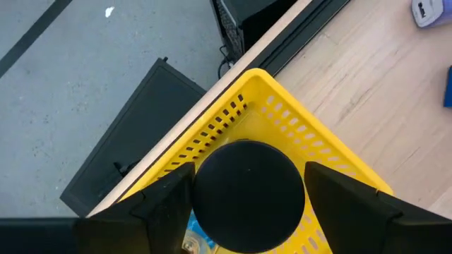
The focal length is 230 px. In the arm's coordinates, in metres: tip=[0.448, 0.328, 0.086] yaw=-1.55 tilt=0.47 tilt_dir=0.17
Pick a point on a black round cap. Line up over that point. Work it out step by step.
Black round cap: at (246, 194)
Spot straight below the gripper: (248, 169)
Error right in the picture: about -0.001 m
Error up in the picture: about -0.008 m
Picture right, in the arm's axes = (cos(yaw), sin(yaw)) = (cos(-1.55), sin(-1.55)) = (0.021, -1.000)
Picture up, in the arm's axes = (-sin(yaw), cos(yaw)) = (1.000, 0.021)
Move = error right * picture right + error up * picture up = -0.001 * (0.021, -1.000) + (-0.008) * (1.000, 0.021) = (-0.008, 0.001) m
Target = tip + move = (0.448, 0.328) + (-0.008, 0.001) = (0.440, 0.329) m
Length of the move = sqrt((-0.008)^2 + 0.001^2) = 0.008 m
Already lined up (within 0.02 m)? 0.008 < 0.02, so yes
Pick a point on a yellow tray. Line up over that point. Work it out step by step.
Yellow tray: at (296, 121)
Spot straight below the gripper: (248, 169)
Error right in the picture: about 0.031 m
Error up in the picture: about 0.027 m
Picture right, in the arm's axes = (cos(yaw), sin(yaw)) = (cos(-1.55), sin(-1.55)) = (0.021, -1.000)
Picture up, in the arm's axes = (-sin(yaw), cos(yaw)) = (1.000, 0.021)
Move = error right * picture right + error up * picture up = 0.031 * (0.021, -1.000) + 0.027 * (1.000, 0.021) = (0.028, -0.030) m
Target = tip + move = (0.448, 0.328) + (0.028, -0.030) = (0.476, 0.298) m
Length of the move = sqrt(0.028^2 + (-0.030)^2) = 0.041 m
Already lined up (within 0.02 m)? 0.041 >= 0.02, so no
